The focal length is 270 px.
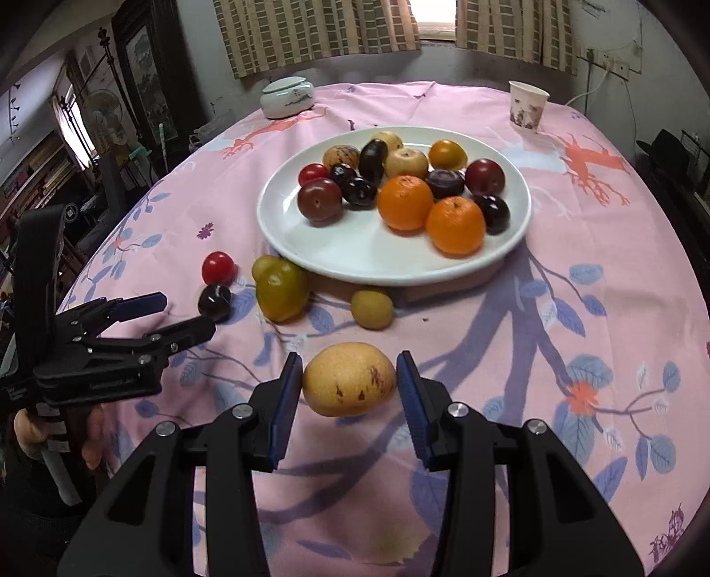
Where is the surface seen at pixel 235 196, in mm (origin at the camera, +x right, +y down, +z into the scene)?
(-153, -123, 324)

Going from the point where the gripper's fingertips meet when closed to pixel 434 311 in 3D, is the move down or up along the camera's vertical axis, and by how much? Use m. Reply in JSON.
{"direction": "up", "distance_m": 0.022}

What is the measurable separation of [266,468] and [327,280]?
15.9 centimetres

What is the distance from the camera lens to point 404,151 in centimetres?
24.8

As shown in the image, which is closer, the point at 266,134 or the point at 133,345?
the point at 133,345

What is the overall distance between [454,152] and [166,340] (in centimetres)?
29.4

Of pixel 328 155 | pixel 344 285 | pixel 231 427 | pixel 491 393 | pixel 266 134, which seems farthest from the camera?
pixel 266 134

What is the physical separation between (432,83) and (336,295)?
0.65 meters

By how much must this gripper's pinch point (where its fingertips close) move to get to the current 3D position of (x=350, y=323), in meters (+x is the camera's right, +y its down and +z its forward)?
(-0.002, -0.014, 0.056)

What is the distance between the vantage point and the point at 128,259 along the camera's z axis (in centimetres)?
29.3

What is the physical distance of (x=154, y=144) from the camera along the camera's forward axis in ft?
4.27

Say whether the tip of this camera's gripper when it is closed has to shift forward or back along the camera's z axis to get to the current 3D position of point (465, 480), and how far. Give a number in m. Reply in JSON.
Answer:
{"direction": "back", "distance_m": 0.081}

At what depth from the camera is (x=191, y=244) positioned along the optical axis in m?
0.28

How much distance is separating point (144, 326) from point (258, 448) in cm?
23.7

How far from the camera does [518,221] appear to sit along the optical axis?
181mm

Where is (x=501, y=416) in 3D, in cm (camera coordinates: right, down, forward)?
(8.6, 7.3, 12.8)

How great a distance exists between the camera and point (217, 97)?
3.920 ft

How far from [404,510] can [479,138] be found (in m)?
0.44

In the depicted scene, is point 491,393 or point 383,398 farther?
point 491,393

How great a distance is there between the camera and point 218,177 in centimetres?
37.7

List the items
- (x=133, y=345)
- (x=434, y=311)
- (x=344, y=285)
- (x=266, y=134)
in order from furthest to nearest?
(x=266, y=134)
(x=344, y=285)
(x=434, y=311)
(x=133, y=345)

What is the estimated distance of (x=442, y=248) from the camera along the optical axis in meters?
0.19

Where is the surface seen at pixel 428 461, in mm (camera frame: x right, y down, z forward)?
(22, 48, 63)

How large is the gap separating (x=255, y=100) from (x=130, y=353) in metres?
1.56

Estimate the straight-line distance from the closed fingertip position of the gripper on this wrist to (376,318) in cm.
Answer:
4.5

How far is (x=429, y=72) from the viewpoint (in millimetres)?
829

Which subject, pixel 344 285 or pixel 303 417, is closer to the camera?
pixel 303 417
